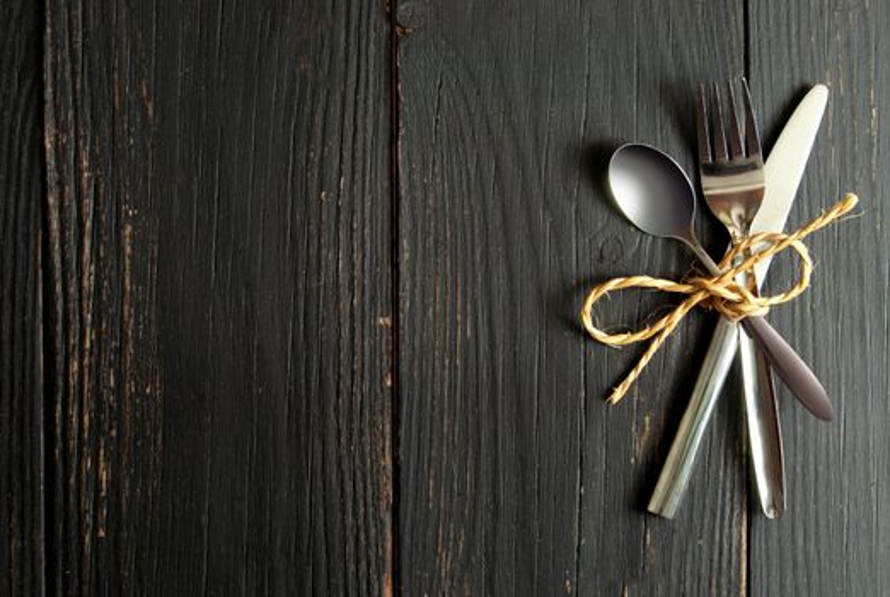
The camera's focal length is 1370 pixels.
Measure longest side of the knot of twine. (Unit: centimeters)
13.2 centimetres
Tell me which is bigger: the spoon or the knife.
The knife
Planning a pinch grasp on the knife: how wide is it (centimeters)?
2.3 centimetres
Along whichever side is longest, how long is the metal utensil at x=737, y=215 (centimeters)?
20.0 centimetres
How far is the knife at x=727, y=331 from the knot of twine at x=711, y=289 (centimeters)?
2.4 centimetres
